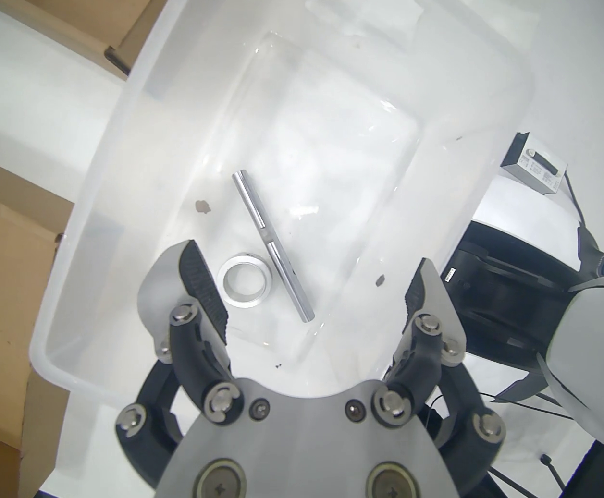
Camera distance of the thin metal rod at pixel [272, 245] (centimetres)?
21.5 centimetres
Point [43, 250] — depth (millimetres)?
150 millimetres
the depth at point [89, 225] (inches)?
5.1 inches
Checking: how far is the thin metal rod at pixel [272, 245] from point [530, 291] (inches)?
31.6 inches
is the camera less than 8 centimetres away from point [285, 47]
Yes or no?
no
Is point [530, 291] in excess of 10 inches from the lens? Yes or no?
yes
